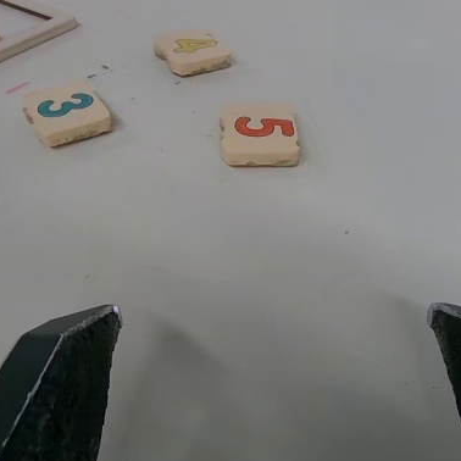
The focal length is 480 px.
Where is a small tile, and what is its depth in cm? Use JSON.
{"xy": [65, 115], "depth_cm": 18.0}
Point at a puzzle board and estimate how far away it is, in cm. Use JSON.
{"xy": [22, 23], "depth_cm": 24.3}
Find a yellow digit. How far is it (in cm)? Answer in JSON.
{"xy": [187, 45], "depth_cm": 21.6}
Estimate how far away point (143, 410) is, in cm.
10.5
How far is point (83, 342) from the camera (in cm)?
8.3
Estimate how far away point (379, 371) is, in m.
0.111
